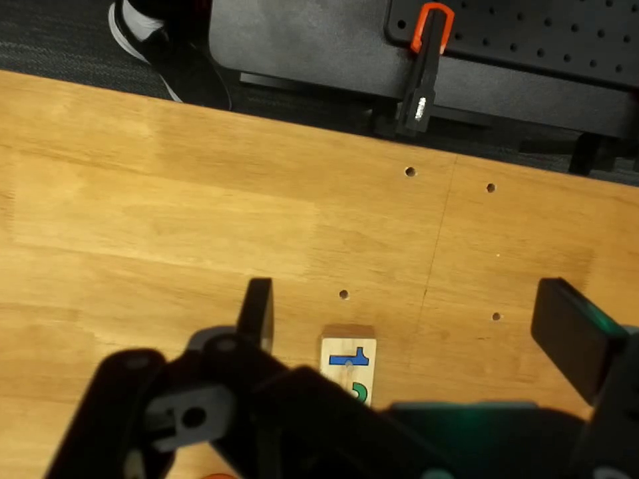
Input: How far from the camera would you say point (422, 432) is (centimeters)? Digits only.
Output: 8.1
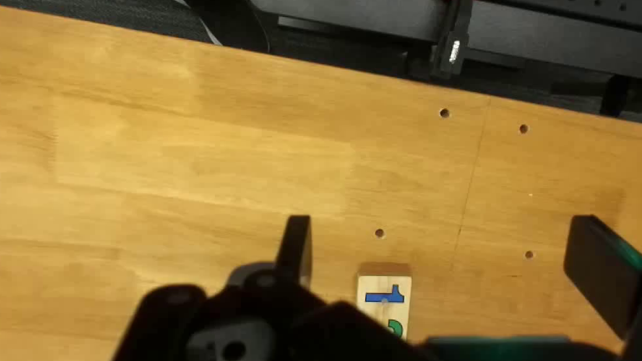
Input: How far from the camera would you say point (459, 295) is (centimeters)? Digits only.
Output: 49.7
